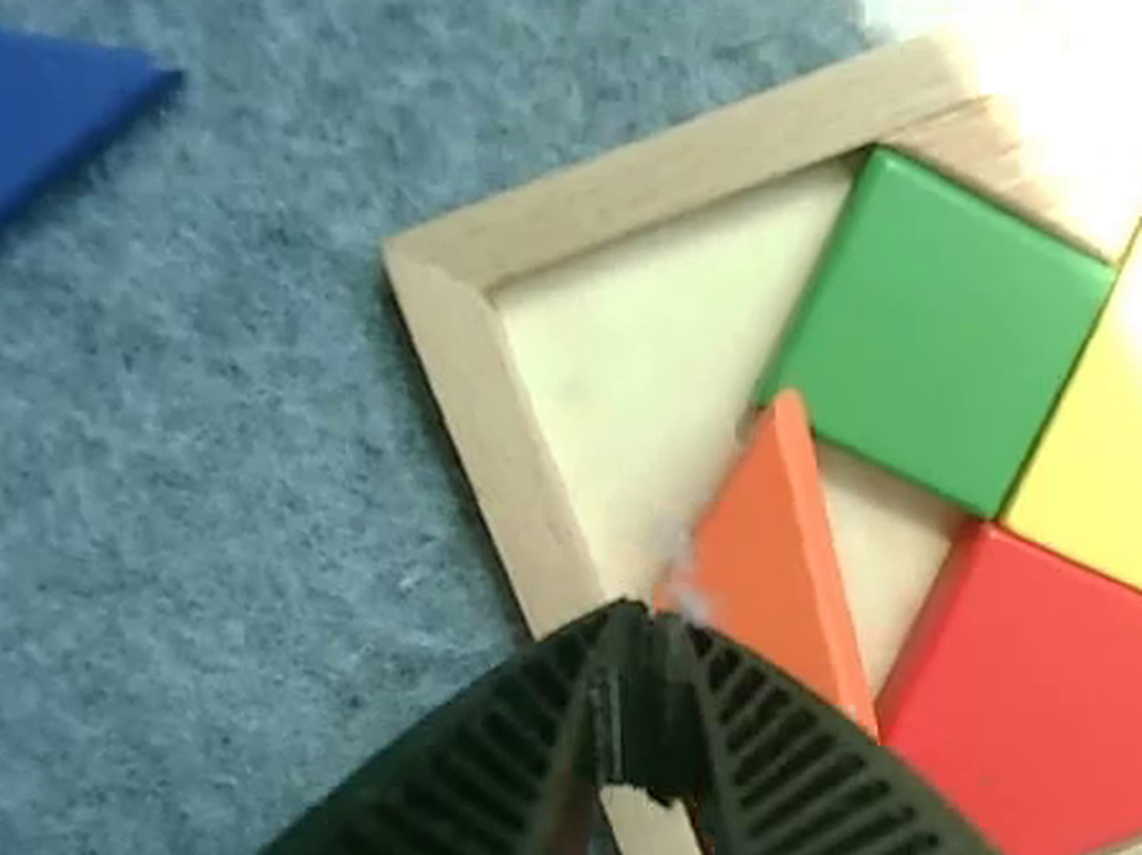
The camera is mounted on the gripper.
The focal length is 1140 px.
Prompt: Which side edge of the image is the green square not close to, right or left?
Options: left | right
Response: left

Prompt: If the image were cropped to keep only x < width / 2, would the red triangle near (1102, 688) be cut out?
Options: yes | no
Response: yes

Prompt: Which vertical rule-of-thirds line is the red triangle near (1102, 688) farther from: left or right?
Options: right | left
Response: left

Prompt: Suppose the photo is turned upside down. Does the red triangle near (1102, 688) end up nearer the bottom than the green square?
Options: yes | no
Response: no

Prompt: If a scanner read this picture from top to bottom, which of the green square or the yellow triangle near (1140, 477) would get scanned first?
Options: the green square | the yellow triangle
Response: the green square

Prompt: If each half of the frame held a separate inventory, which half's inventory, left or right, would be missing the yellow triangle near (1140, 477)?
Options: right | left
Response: left

